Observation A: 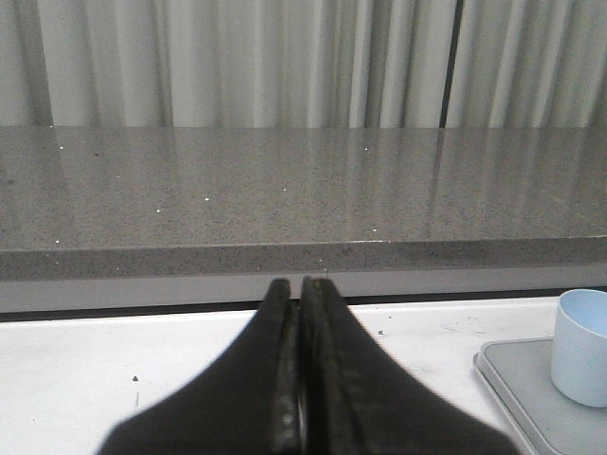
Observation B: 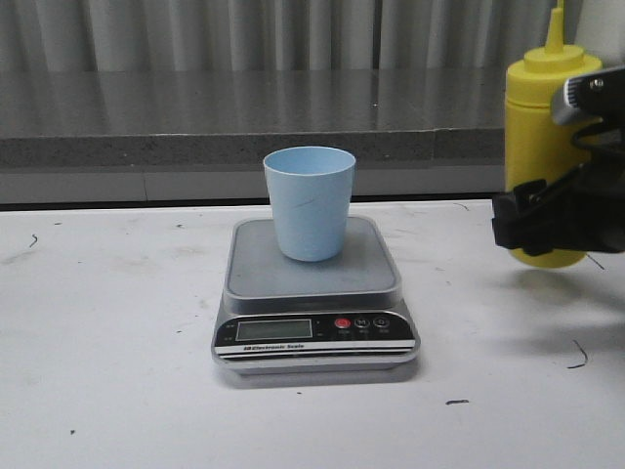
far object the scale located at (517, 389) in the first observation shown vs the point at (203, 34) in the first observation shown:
The point at (203, 34) in the first observation shown
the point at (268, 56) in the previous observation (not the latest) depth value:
115.3 cm
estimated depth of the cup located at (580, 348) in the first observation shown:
39.5 cm
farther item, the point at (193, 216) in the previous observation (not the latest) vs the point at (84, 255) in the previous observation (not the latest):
The point at (193, 216) in the previous observation (not the latest)
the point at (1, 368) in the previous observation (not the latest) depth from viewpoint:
50.4 cm
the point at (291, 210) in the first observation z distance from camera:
67.7 cm
